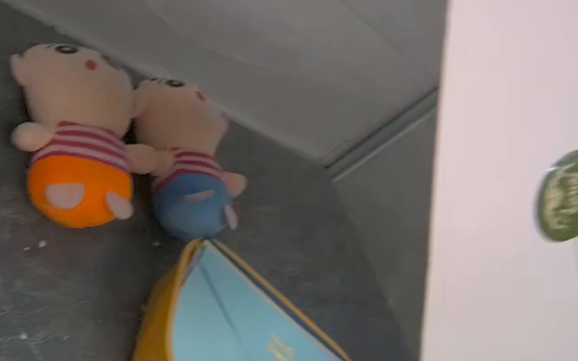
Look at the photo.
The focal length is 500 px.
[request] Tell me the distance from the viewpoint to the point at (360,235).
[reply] approx. 98.5 centimeters
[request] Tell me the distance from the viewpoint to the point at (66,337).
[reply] approx. 35.8 centimeters
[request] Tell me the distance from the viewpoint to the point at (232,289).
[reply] approx. 44.9 centimeters
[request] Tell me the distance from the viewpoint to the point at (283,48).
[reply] approx. 79.1 centimeters
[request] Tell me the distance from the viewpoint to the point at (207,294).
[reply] approx. 42.8 centimeters
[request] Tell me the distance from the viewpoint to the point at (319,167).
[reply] approx. 98.2 centimeters
